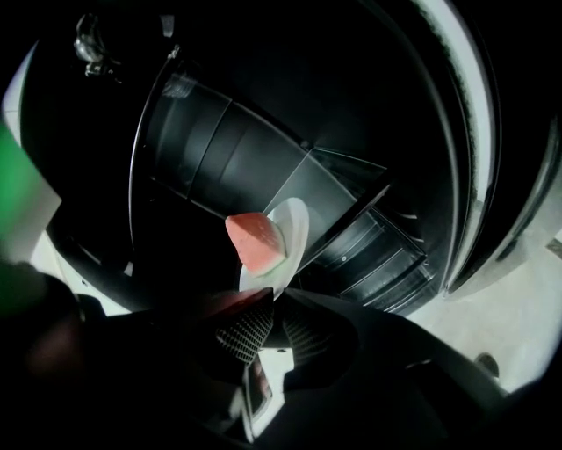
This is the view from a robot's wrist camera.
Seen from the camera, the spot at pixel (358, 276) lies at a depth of 473 millimeters.
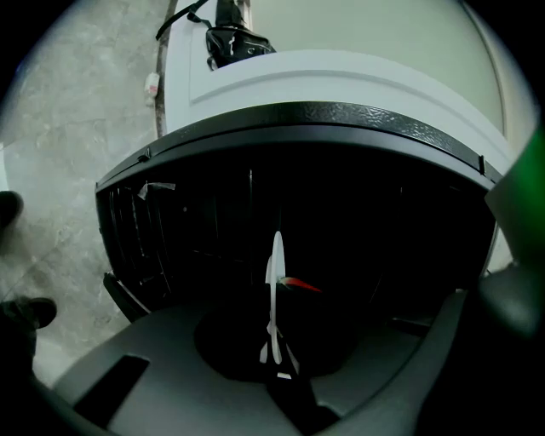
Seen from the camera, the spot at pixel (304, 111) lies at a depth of 63 millimeters.
